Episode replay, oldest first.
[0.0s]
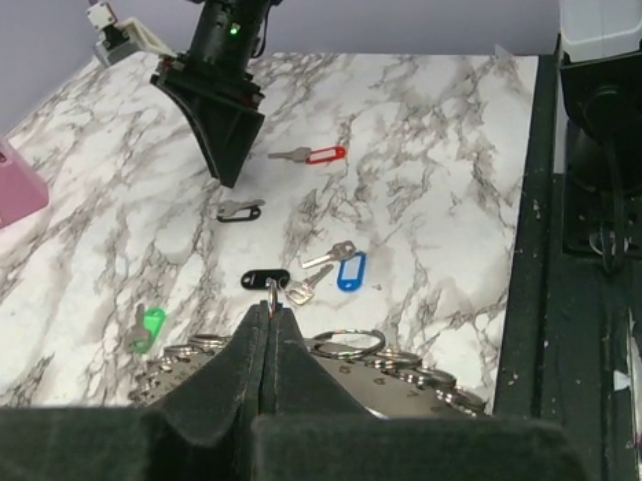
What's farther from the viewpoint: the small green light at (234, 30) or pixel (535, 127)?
pixel (535, 127)
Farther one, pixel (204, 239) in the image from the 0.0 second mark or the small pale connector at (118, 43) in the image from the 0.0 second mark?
pixel (204, 239) in the image from the 0.0 second mark
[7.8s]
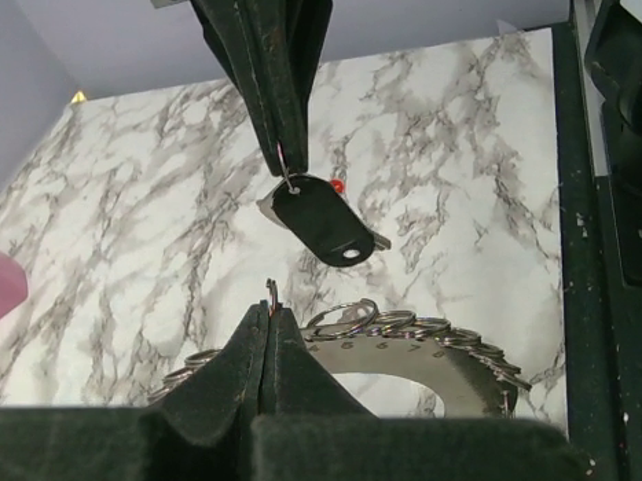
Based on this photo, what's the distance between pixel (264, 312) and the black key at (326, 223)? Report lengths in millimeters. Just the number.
55
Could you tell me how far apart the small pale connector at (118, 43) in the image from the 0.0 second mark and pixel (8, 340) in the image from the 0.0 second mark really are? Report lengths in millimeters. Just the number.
295
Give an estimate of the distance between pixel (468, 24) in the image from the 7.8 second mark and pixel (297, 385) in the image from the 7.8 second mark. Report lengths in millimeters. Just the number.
683
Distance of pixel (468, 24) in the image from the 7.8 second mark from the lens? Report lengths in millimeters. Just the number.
679
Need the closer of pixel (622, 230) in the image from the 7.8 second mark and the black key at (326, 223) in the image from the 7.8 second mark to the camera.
black key at (326, 223) in the image from the 7.8 second mark
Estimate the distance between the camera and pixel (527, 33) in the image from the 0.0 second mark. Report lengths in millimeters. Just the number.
753
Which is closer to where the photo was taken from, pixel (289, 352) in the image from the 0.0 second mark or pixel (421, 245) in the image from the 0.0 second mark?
pixel (289, 352) in the image from the 0.0 second mark
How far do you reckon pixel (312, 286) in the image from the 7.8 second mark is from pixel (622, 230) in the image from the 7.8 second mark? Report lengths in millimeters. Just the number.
243
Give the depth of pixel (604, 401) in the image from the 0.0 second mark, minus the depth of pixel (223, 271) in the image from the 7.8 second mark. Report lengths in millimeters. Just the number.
-125
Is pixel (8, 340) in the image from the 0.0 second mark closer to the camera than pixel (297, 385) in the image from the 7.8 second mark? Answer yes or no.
no
